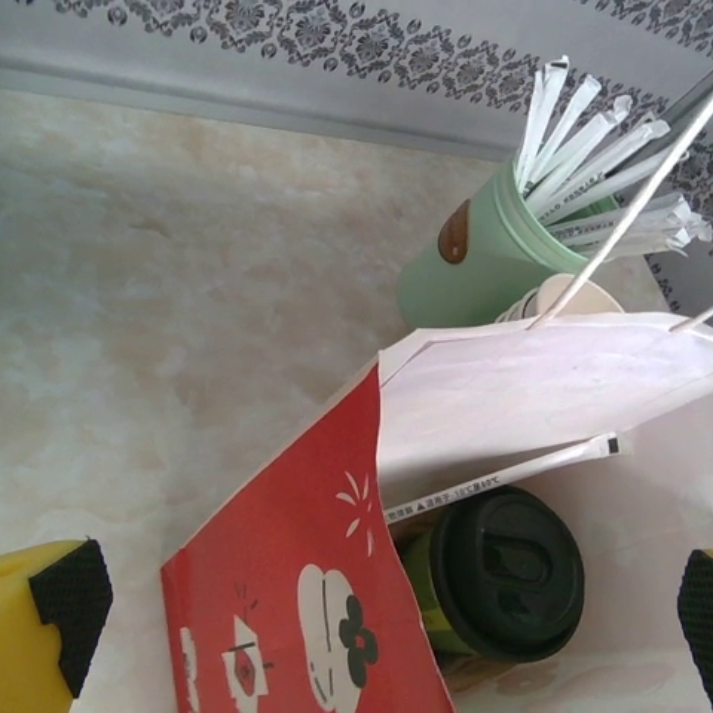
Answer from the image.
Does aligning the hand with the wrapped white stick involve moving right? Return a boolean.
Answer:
True
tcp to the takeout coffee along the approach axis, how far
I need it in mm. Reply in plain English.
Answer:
142 mm from the fingertips.
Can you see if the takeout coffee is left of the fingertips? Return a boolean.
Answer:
False
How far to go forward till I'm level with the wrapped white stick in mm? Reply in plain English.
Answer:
180 mm.
